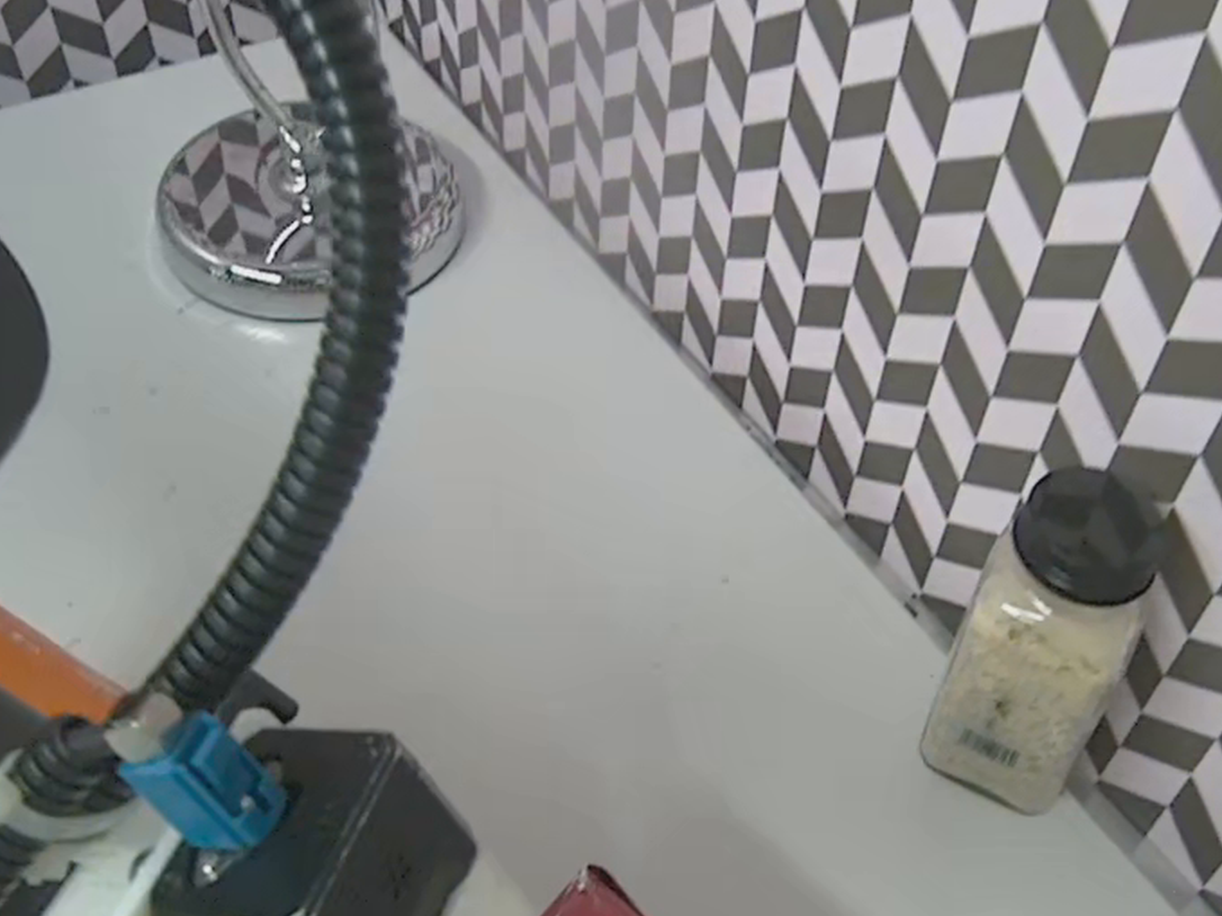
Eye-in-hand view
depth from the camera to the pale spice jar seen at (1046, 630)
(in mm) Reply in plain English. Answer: The distance between the lens and the pale spice jar seen at (1046, 630) is 386 mm.
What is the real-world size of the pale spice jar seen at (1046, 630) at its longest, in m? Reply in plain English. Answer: In the real world, the longest dimension of the pale spice jar seen at (1046, 630) is about 0.116 m.
